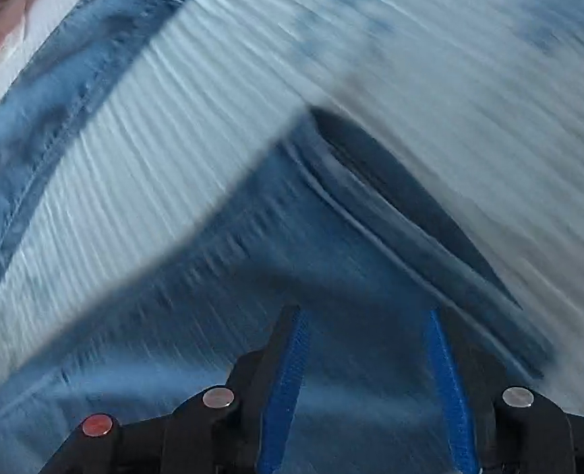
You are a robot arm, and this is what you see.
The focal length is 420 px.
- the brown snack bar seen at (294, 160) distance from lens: No brown snack bar visible
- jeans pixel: (216, 303)
